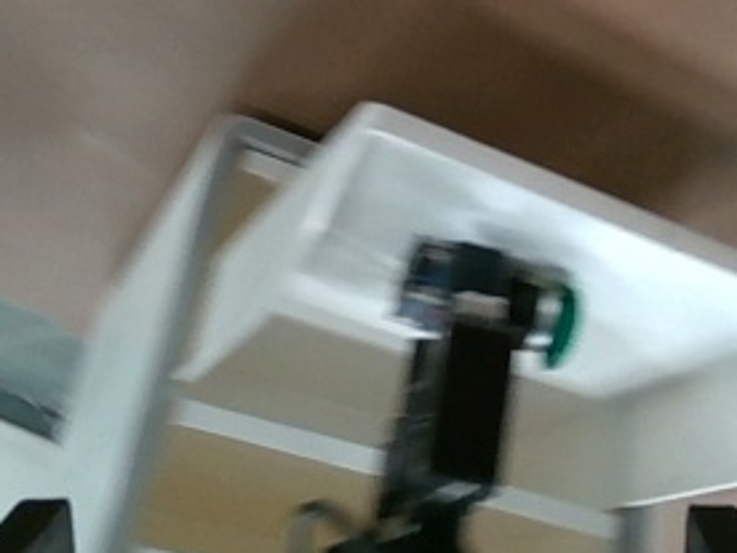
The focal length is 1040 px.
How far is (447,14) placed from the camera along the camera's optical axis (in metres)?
0.437

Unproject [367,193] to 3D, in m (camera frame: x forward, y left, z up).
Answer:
(0.407, 0.000, 0.033)

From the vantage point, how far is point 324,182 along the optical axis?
0.374m

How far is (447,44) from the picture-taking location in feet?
1.495

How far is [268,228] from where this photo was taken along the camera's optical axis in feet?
1.417

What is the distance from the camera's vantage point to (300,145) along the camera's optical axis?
0.548 meters

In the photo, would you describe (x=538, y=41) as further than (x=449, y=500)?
Yes

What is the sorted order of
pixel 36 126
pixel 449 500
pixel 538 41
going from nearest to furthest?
pixel 449 500 < pixel 538 41 < pixel 36 126

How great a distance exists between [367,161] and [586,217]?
85mm

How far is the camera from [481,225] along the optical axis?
41.7 centimetres

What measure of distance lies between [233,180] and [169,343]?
0.305ft

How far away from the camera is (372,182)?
39.7 cm

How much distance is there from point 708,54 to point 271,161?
0.231m

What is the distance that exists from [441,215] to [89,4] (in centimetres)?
20.8

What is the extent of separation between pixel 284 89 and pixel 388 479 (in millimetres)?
208

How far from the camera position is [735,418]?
505mm

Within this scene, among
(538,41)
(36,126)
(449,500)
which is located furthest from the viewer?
(36,126)

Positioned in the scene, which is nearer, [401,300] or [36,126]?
[401,300]

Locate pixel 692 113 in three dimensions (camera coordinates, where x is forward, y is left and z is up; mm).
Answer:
(463, -150, 75)

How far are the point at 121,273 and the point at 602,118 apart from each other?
0.443 m

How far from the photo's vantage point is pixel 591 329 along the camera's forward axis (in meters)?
0.505

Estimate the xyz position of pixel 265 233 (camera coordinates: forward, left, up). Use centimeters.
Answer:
(43.5, 4.2, 1.9)
